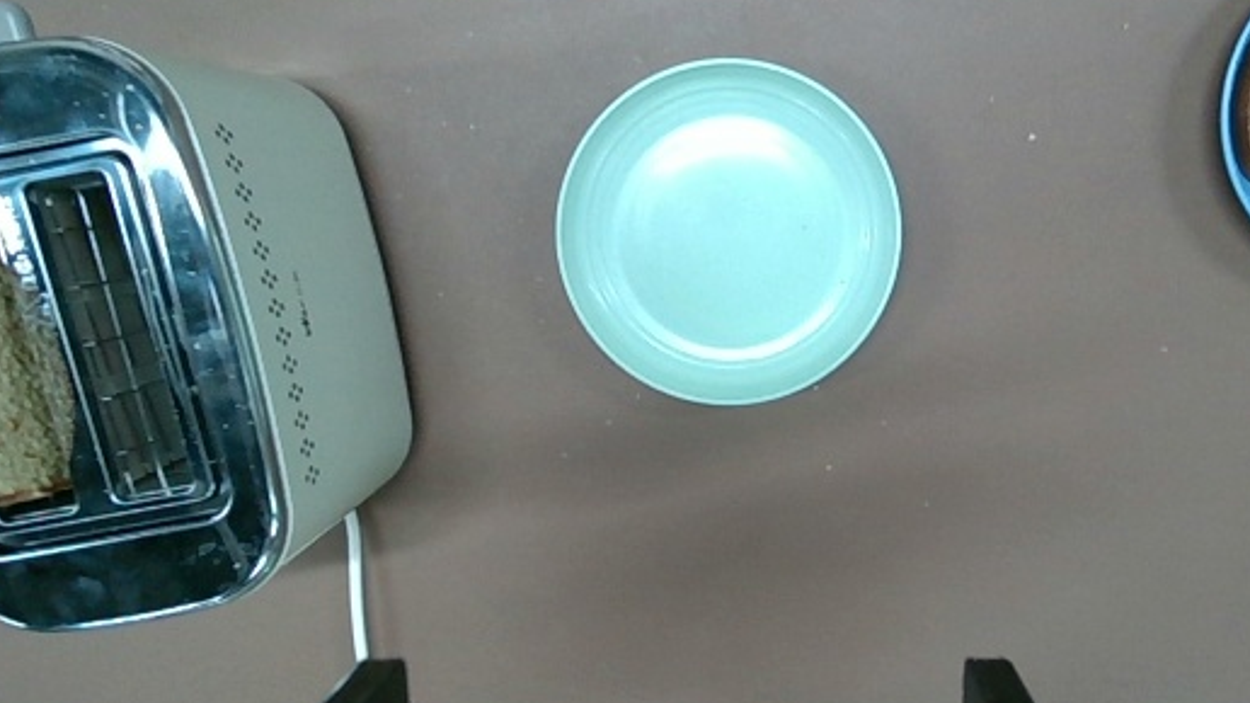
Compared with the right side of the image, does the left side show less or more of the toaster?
more
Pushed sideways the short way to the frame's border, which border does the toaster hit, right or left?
left
